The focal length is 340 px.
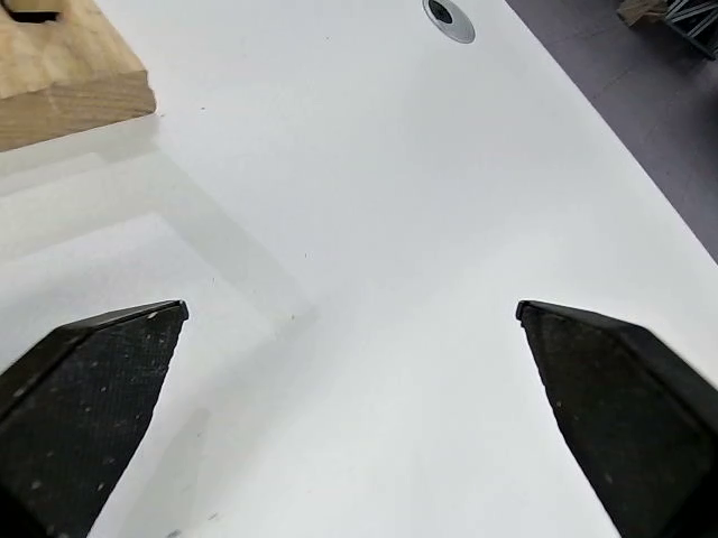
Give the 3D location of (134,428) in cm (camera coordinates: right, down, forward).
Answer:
(-5.1, 3.2, 7.8)

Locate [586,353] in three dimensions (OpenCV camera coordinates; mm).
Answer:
(50, 13, 73)

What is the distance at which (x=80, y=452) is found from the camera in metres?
0.067

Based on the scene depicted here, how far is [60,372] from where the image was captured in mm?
62

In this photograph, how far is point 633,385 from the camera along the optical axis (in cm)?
6.3

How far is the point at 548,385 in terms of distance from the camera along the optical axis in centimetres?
8.6

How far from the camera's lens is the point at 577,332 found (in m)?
0.076

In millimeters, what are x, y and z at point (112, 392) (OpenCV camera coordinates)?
(-52, 22, 74)

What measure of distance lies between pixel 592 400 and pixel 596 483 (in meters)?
0.017

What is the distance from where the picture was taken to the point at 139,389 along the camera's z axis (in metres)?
0.079

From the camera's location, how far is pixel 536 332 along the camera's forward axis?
0.303ft

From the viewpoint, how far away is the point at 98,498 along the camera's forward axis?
0.069 metres

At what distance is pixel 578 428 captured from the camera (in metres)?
0.074
